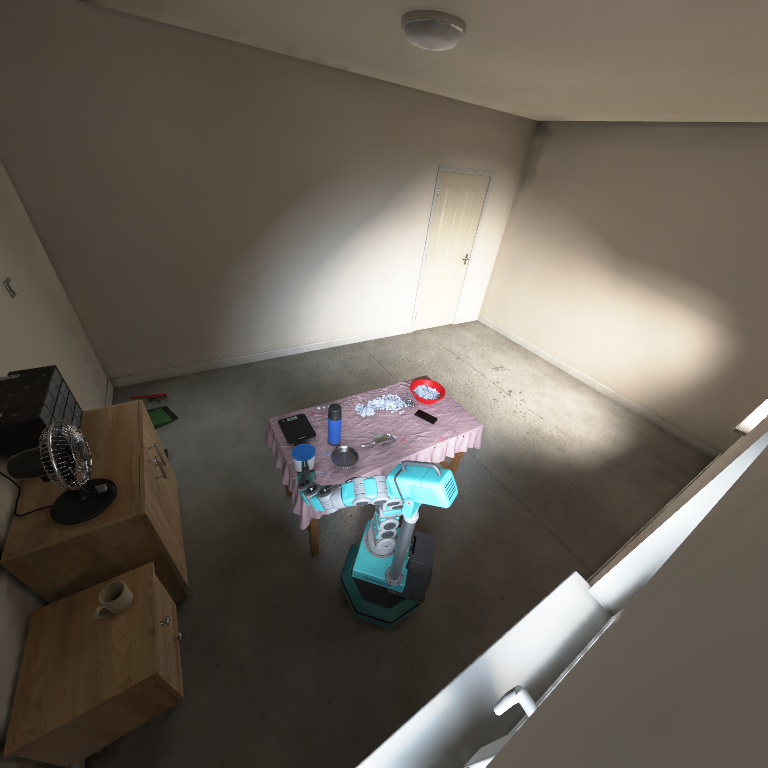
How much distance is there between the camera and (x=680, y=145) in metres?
2.881

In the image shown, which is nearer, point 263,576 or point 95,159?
point 263,576

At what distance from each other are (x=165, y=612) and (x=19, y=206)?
2.682 m

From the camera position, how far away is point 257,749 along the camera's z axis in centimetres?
135.2

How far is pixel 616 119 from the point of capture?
3140 mm

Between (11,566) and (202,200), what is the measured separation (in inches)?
103.39

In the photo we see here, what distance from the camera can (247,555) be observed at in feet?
6.459

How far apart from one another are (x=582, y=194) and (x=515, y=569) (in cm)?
395.5

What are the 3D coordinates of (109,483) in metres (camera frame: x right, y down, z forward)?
(-1.161, 0.421, 1.351)

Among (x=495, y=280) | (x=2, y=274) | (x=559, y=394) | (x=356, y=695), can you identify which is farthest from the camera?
(x=495, y=280)

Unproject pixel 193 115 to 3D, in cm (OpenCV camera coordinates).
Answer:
(-138.9, -195.8, 233.0)

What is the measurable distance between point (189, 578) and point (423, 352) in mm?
3308

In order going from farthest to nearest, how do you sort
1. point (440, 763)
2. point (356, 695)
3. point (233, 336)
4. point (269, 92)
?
1. point (233, 336)
2. point (269, 92)
3. point (356, 695)
4. point (440, 763)

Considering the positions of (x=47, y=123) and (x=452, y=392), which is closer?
(x=47, y=123)

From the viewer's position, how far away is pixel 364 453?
1.818 m

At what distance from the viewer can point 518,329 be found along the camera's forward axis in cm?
474.0

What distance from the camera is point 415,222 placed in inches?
147.92

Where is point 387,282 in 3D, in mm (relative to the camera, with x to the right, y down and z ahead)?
(44, -1277, 4020)

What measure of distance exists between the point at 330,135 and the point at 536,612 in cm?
358.2

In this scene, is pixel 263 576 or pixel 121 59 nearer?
pixel 263 576

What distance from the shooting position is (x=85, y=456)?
120.1 centimetres

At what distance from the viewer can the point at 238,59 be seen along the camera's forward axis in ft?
7.521

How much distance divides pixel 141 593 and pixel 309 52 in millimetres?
3361
